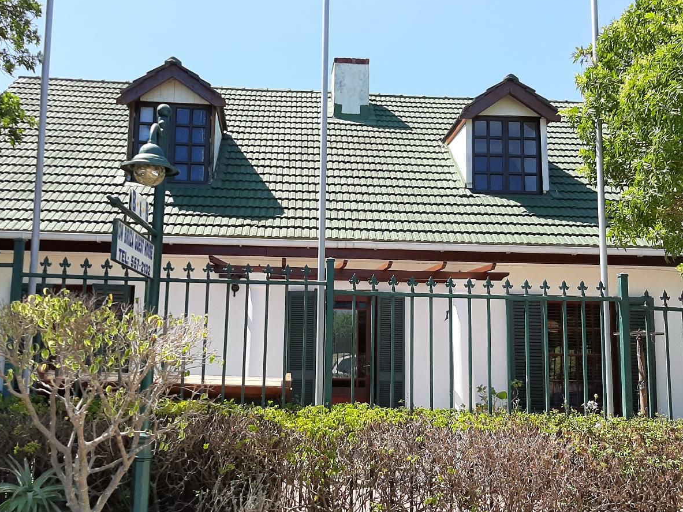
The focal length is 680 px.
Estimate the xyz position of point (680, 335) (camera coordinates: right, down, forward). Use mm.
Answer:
(5574, 1307, 11301)

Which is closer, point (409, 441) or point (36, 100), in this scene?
point (409, 441)

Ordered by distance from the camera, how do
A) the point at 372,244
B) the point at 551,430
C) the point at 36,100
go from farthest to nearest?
the point at 36,100
the point at 372,244
the point at 551,430

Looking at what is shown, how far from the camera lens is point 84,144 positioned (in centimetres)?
1248

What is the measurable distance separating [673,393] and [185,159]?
907 centimetres

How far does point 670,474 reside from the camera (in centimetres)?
522

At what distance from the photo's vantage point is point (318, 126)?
1371 cm

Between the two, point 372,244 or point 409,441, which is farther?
point 372,244

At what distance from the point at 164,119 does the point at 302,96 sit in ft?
32.0

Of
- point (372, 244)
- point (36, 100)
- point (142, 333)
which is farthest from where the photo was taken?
point (36, 100)

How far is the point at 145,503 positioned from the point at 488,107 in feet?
31.1

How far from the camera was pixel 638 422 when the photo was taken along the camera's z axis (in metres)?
5.88

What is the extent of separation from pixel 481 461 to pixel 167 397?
239 centimetres

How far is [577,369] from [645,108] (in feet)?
21.5

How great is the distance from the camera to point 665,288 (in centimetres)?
1135

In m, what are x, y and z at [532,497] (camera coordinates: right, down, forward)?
(1.37, 1.73, 4.92)

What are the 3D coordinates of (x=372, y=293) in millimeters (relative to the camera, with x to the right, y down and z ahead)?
(274, 330, 6034)

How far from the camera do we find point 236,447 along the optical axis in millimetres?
5097

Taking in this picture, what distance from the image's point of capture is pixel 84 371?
417 centimetres

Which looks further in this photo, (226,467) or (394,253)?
(394,253)

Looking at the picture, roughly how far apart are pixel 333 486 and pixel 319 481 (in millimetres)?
111

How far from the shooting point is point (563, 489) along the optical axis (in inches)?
197

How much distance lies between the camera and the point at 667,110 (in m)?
5.28
